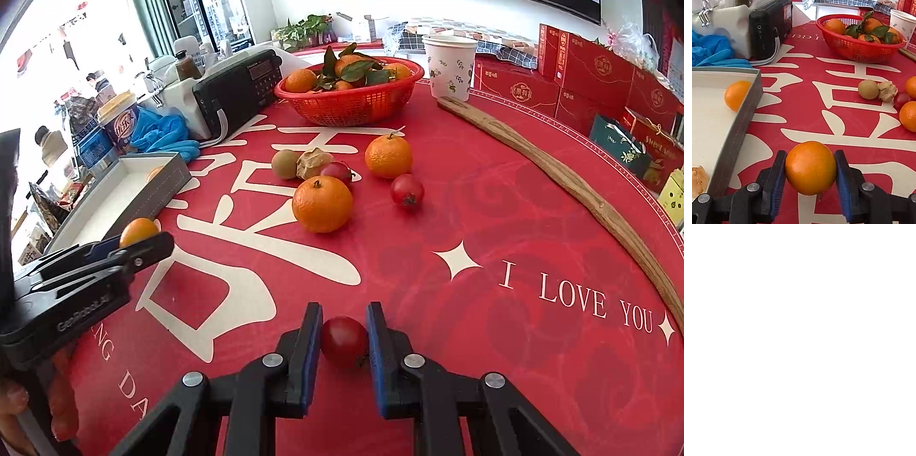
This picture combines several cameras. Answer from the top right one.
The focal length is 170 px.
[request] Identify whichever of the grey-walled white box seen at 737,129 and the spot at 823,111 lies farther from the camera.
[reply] The farther one is the spot at 823,111.
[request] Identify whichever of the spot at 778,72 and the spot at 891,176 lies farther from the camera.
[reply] The farther one is the spot at 778,72.
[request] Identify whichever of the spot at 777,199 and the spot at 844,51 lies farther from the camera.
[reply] The farther one is the spot at 844,51.
